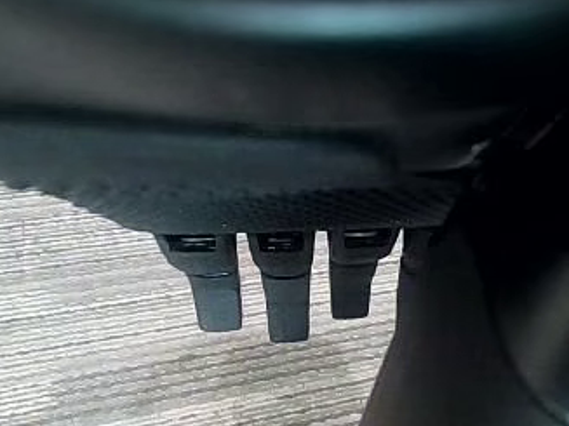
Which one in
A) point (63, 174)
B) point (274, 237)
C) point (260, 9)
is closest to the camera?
point (260, 9)

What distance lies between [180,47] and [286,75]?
0.033ft

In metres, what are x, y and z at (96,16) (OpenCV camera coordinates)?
(-0.016, -0.017, 0.051)

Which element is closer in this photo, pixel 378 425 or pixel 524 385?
pixel 524 385

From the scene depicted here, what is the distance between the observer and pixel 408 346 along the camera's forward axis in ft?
0.26

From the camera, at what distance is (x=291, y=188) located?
7.2cm

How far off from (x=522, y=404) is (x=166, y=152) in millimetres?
51

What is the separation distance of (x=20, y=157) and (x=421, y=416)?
61mm

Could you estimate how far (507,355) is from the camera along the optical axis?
59mm

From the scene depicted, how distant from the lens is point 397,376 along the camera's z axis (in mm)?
79

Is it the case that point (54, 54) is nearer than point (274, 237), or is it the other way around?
point (54, 54)

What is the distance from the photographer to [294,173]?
0.222ft

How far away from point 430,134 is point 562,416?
35 millimetres

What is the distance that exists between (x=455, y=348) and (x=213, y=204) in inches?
1.66

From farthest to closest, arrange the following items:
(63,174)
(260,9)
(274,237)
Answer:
(274,237) > (63,174) > (260,9)

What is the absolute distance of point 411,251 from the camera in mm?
96

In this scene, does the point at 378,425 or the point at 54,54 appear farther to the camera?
the point at 378,425

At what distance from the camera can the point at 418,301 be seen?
7.9 centimetres

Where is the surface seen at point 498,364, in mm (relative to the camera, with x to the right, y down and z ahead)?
(26, 18, 59)

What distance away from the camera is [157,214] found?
0.09 m

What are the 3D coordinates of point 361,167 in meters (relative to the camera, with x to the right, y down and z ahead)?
(0.010, -0.006, 0.067)

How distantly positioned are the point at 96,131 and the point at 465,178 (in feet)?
0.16

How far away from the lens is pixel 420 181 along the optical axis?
7.4 centimetres
